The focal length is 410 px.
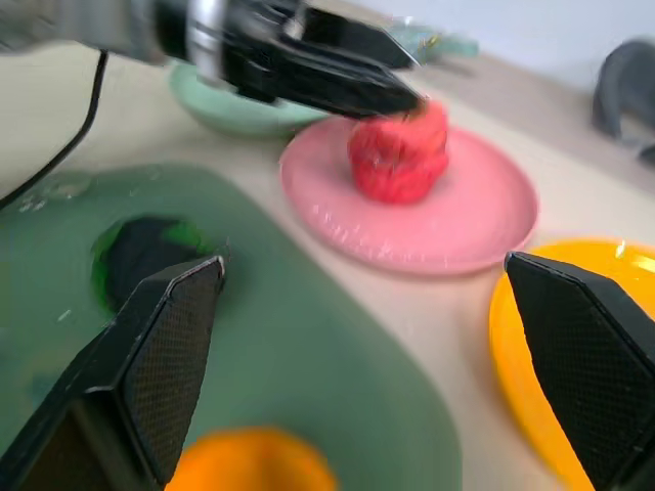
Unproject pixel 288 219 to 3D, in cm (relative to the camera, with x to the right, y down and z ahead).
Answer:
(-2.5, -1.8, 29.2)

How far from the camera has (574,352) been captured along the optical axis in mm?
73

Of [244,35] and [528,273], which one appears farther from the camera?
[244,35]

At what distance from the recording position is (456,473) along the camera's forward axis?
0.587ft

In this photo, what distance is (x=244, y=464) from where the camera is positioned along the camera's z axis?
12.5cm

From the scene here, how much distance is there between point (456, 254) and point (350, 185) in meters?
0.099

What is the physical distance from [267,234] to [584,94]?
0.479m

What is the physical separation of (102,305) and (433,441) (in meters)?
0.167

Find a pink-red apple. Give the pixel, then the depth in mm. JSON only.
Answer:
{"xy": [398, 149], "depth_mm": 273}

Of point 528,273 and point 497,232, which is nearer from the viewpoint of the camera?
point 528,273

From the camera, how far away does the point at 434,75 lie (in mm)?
515

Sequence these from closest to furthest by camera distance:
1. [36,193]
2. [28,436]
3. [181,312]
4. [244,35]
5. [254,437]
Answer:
[28,436]
[181,312]
[254,437]
[244,35]
[36,193]

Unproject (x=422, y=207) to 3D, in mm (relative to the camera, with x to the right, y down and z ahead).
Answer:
(76, -28, 309)

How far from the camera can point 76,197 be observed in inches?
11.15

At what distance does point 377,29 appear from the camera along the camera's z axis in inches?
9.76

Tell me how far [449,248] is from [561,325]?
0.205m

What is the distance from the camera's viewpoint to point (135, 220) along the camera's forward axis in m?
0.201

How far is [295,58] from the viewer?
195 millimetres
